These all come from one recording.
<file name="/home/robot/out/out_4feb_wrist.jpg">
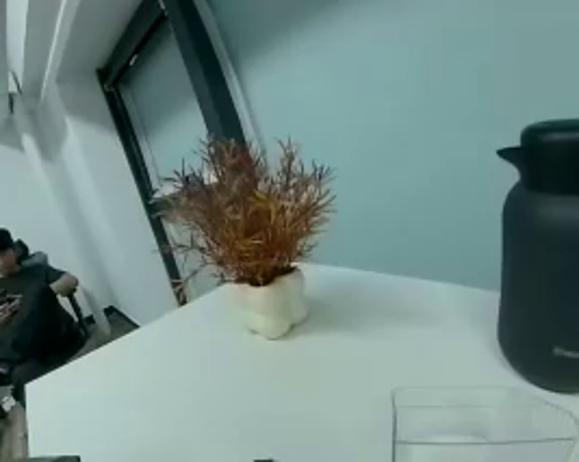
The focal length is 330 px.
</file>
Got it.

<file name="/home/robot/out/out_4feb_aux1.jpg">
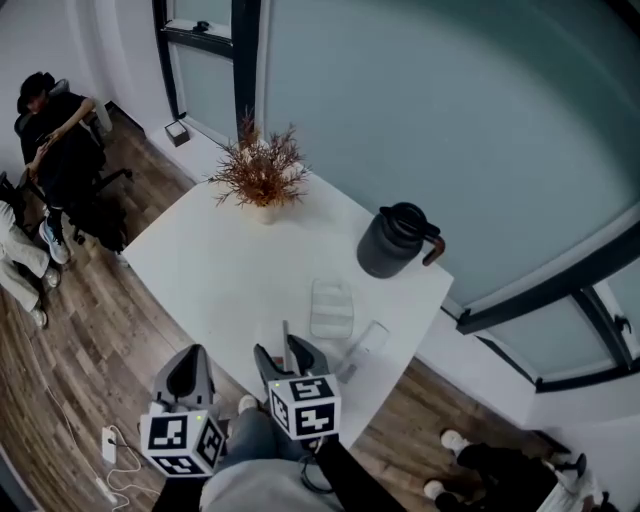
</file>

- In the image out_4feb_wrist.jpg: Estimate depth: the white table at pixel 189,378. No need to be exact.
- 384 mm.
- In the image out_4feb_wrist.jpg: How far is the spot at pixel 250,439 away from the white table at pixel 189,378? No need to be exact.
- 145 mm.
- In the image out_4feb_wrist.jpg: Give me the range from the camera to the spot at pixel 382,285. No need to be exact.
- 562 mm.
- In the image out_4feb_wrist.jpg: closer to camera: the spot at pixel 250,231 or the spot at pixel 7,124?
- The spot at pixel 250,231.
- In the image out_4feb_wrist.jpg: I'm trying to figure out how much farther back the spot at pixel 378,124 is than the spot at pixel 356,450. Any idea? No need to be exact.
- 648 mm.
